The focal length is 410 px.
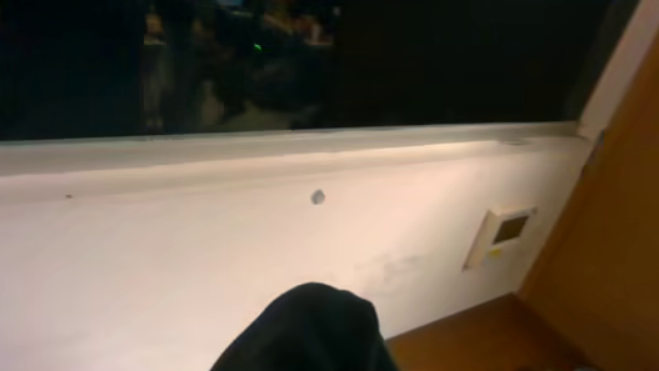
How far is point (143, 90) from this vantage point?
0.39 m

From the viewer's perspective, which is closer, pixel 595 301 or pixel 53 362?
pixel 53 362

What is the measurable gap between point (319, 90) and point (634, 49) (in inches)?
22.91

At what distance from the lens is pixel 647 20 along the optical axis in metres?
0.65

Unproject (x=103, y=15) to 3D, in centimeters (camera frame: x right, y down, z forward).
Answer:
(-18.8, -14.1, 34.3)

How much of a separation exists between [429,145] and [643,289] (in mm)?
509

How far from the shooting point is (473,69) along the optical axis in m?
0.56

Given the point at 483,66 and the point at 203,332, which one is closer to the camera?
the point at 203,332

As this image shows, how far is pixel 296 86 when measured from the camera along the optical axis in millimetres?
457

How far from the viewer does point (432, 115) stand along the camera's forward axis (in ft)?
1.89

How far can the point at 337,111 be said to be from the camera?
49.8 cm

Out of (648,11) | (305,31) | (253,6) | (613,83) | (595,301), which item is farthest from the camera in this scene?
(595,301)

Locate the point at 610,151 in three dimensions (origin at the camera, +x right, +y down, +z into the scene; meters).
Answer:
(0.515, -0.062, 0.718)

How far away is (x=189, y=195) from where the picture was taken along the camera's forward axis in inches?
15.41

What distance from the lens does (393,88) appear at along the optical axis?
51.9cm

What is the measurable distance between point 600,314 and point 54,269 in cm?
88.6

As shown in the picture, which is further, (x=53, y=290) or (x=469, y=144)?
(x=469, y=144)

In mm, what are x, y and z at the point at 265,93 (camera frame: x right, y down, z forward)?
(-69, -100, 444)

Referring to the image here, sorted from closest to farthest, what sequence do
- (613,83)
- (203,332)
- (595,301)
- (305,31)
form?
(305,31) < (203,332) < (613,83) < (595,301)

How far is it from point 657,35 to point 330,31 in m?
0.58

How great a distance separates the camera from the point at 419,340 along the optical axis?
29.04 inches

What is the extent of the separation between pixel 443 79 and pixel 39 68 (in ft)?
1.47

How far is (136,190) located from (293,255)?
0.20m
